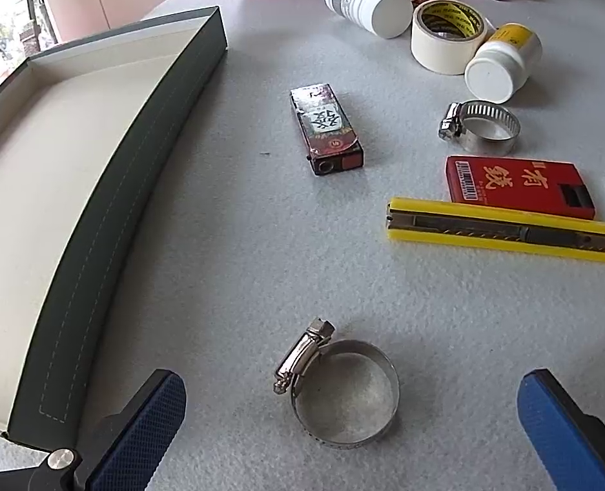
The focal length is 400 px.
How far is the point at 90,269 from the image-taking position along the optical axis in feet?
0.468

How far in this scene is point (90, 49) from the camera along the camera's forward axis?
0.273 m

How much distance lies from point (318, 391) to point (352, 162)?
0.104 m

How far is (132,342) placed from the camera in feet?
0.472

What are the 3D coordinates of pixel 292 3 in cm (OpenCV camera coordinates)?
(-1.6, -23.1, 32.9)

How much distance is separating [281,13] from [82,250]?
28.0 centimetres

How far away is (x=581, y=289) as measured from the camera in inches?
5.21

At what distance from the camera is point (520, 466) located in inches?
3.90

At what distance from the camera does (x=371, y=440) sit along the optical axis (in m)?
0.111

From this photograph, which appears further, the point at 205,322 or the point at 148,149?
the point at 148,149

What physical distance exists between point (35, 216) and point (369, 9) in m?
0.253

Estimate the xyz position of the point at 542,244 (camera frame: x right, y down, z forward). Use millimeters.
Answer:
(97, -1, 140)

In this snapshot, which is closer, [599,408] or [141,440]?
[141,440]

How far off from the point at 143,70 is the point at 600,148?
0.321 m

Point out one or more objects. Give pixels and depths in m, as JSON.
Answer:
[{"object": "tray", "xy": [115, 182], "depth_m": 0.160}, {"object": "hose clamp", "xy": [341, 388], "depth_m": 0.125}]

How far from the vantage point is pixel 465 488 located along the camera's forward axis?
9.9 cm

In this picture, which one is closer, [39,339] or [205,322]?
[39,339]

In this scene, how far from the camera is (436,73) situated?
0.229 meters
